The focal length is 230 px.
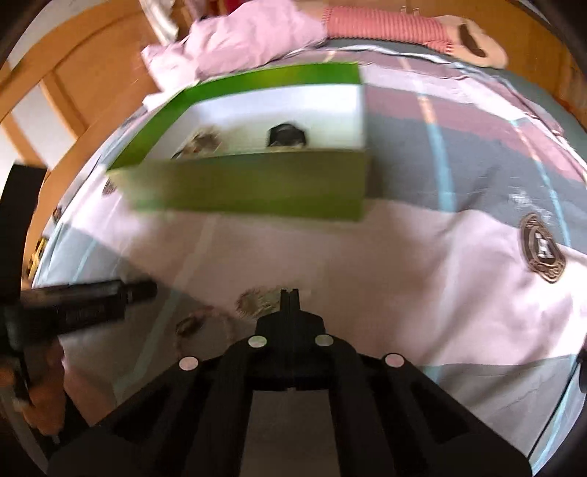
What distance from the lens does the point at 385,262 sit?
0.506 ft

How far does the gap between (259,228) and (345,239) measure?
71 mm

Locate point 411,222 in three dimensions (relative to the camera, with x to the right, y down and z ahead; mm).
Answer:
(100, -13, 166)

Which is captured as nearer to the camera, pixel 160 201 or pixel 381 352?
pixel 381 352

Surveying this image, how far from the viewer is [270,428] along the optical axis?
0.355ft

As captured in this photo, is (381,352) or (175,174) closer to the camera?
(381,352)

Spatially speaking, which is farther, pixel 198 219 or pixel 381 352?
pixel 198 219

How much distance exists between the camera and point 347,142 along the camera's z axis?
23.2 cm

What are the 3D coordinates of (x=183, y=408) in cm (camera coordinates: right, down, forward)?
(-3.1, 4.9, 4.7)

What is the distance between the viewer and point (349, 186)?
0.473 ft

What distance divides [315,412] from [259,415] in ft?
0.12

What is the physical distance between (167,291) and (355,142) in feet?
0.81

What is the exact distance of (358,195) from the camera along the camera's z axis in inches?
5.91

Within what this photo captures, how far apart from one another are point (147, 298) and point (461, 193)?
300 mm

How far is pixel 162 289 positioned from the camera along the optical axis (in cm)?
17.9

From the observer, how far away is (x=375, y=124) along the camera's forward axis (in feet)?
0.80

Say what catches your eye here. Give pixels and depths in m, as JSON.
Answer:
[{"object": "green box", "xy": [252, 183], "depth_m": 0.163}]

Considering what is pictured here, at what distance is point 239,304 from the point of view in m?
0.16
